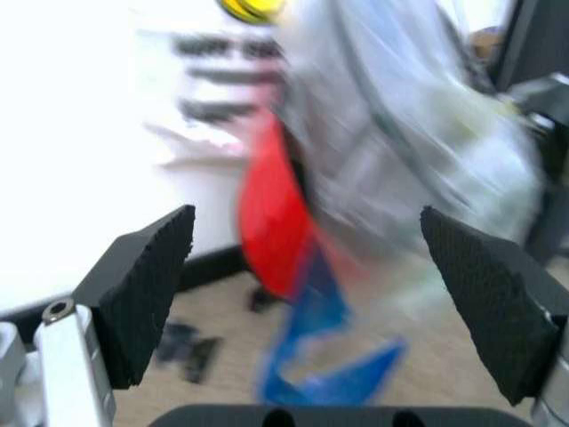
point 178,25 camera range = 36.1cm
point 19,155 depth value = 33.2cm
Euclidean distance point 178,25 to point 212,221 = 22.9cm
